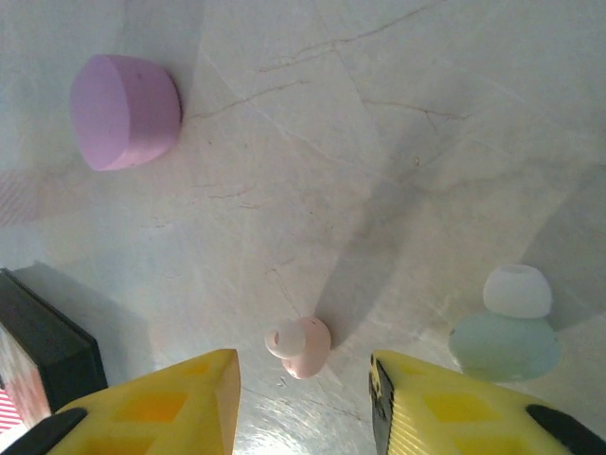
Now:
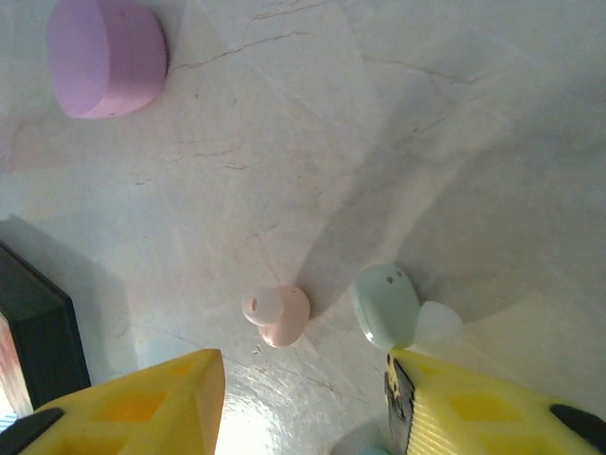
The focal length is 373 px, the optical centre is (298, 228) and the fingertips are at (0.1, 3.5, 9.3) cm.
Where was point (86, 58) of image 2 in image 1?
[108, 117]
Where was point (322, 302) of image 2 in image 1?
[342, 332]
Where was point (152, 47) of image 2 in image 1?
[167, 102]
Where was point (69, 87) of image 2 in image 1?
[92, 143]
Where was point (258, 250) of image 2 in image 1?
[276, 284]
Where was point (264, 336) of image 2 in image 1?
[288, 369]
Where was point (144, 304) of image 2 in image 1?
[168, 343]
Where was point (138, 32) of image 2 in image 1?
[154, 91]
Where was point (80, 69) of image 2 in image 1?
[103, 127]
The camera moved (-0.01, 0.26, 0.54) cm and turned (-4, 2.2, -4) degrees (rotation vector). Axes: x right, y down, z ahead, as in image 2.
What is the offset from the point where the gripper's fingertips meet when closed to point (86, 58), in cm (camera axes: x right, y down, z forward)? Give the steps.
Match in image 1: (108, 117)
Lens distortion: small, but the shift is too small to rely on once the turn is undone
Estimated depth ≈ 12.9 cm
Right of the camera = (x - centre x) · depth / focal length = (86 - 298) · 12.9 / 373 = -7.3 cm
Down from the camera = (y - centre y) · depth / focal length = (58 - 228) · 12.9 / 373 = -5.9 cm
Offset = (right, down, depth) - fingertips = (-7.3, -5.9, 12.9) - (0.1, 3.5, 9.3) = (-7.4, -9.4, 3.6) cm
If I closed now, would that point be between the fingertips? no
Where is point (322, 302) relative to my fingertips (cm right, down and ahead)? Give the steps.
Match in image 1: (342, 332)
Lens distortion: small
With the camera's turn undone = (342, 332) rotated by (4, -2.2, 4) degrees = (321, 306)
Shift in y = 306 - 302 = 4 px, too small to triangulate
Estimated depth ≈ 11.9 cm
Right of the camera = (x - centre x) · depth / focal length = (322 - 298) · 11.9 / 373 = 0.8 cm
Down from the camera = (y - centre y) · depth / focal length = (302 - 228) · 11.9 / 373 = 2.4 cm
Offset = (right, down, depth) - fingertips = (0.8, 2.4, 11.9) - (0.1, 3.5, 9.3) = (0.7, -1.1, 2.6) cm
If I closed now, would that point be between the fingertips? no
